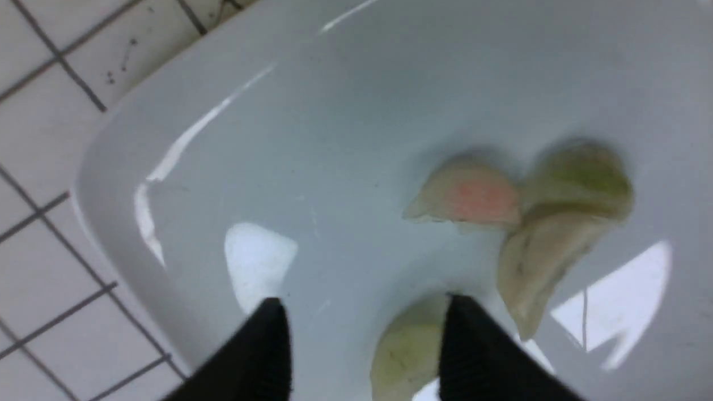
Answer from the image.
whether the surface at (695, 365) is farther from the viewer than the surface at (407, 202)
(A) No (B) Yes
(B)
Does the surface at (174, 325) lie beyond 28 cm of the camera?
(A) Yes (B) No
(B)
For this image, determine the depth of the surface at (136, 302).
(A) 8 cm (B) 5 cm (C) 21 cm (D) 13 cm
(C)
